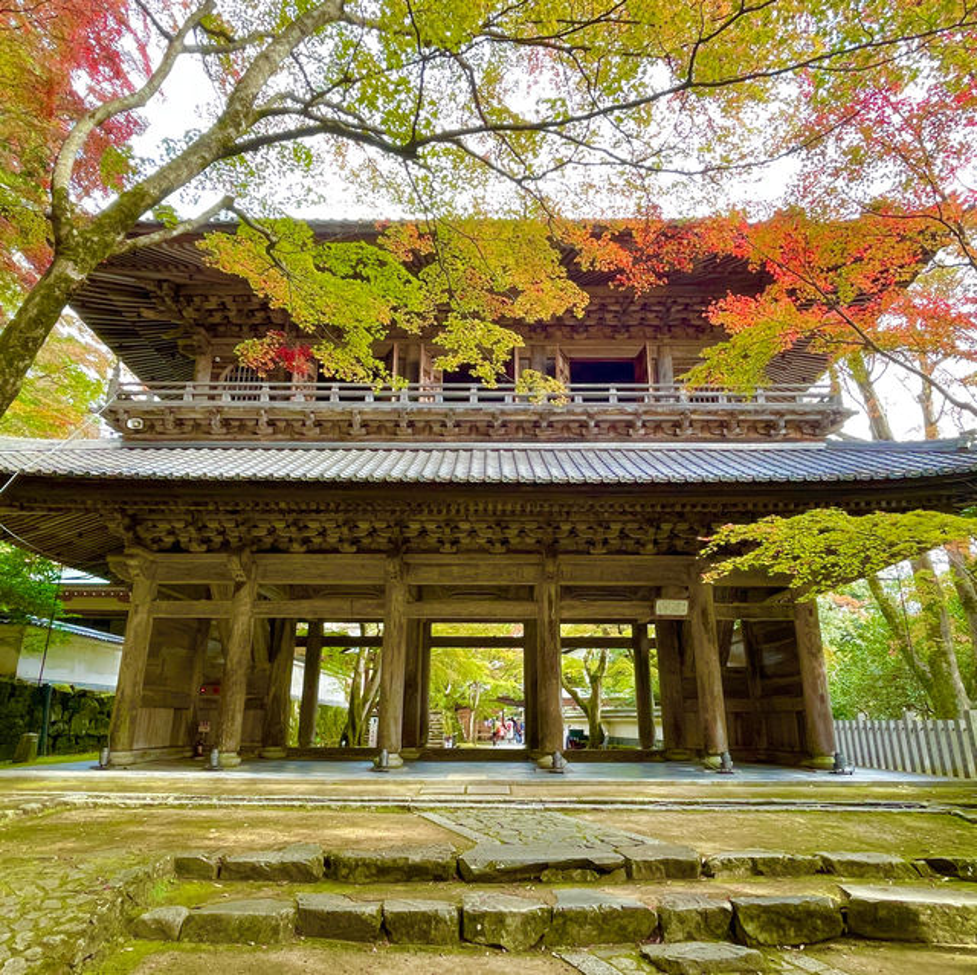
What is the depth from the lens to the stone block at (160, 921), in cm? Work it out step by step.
Edges: (132, 924), (183, 924)
Physical size parallel to the image plane ≈ 29.4 cm
Apparent size = 183 - 132 = 51 px
Focal length ≈ 610 px
Distance from the camera = focal length × physical size / apparent size = 610 × 29.4 / 51 = 351.6 cm
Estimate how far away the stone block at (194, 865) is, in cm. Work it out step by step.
Edges: (173, 865), (220, 867)
Physical size parallel to the image plane ≈ 33.6 cm
Apparent size = √((220 - 173)² + (867 - 865)²) = 47 px
Distance from the camera = focal length × physical size / apparent size = 610 × 33.6 / 47 = 436.1 cm
